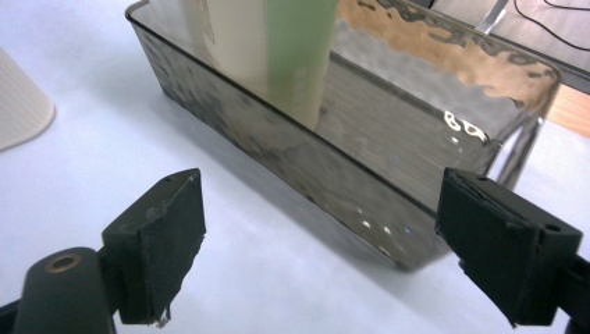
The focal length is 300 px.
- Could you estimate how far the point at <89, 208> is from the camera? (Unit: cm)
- Around 21.4 cm
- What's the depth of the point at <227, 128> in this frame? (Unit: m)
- Around 0.230 m
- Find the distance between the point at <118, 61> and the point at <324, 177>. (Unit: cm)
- Around 24.4 cm
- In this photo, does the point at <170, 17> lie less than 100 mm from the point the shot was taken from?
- No
